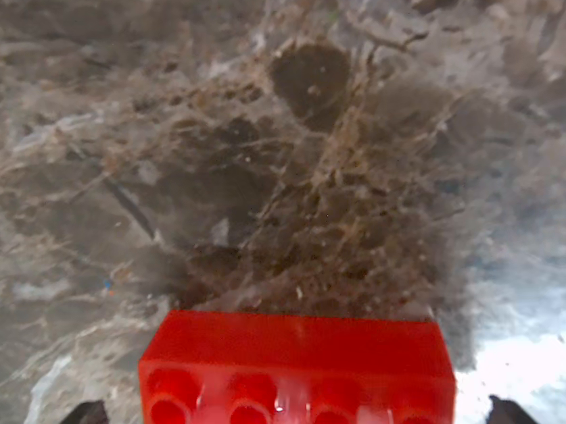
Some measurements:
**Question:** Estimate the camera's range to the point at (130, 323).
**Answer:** 116 mm

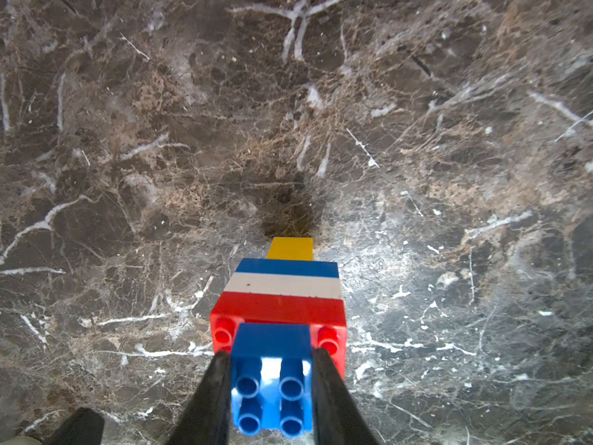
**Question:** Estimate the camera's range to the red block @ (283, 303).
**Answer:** 121 mm

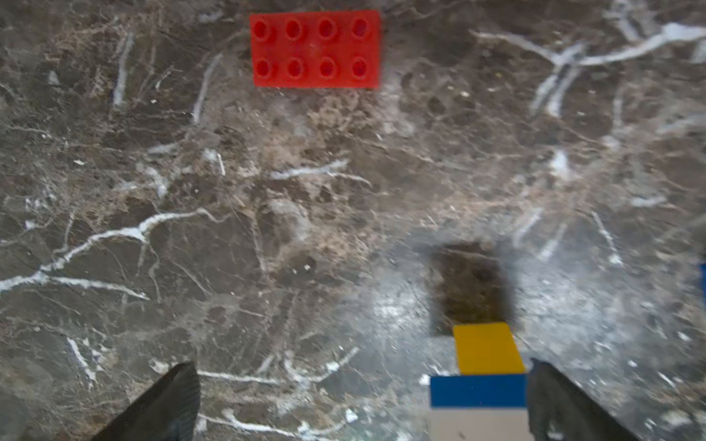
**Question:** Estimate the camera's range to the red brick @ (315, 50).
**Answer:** 153 mm

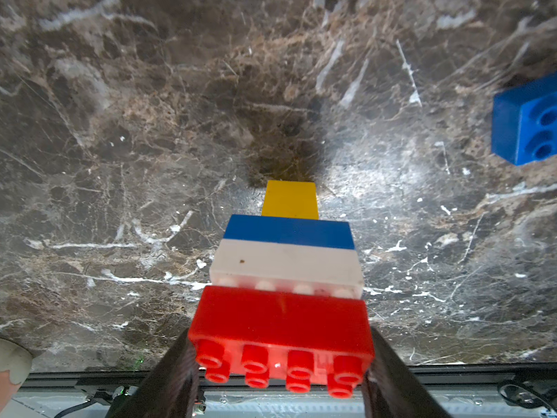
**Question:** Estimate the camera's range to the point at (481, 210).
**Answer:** 160 mm

